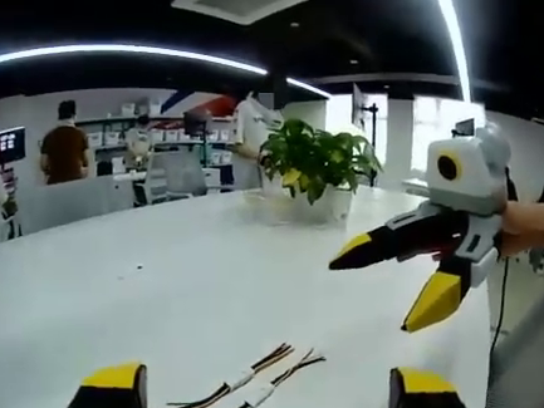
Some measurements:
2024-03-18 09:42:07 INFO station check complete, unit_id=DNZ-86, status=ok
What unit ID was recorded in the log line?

The recorded unit ID was DNZ-86.

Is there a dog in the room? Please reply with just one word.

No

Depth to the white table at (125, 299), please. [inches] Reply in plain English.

From the viewpoint of this photo, the white table at (125, 299) is 13.9 inches away.

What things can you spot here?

I can see a white table, a potted plant, some wires, a white gripper with yellow and black fingers, chairs, shelves, a screen and a few people.

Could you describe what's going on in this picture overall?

This is a wide, fisheye-like view across a white table in a bright workspace with a dark ceiling and strip lights. A hand-held gripper with yellow-tipped fingers reaches in from the right, and some thin wires lie on the table near a leafy potted plant. People, chairs and shelves can be seen in the background.

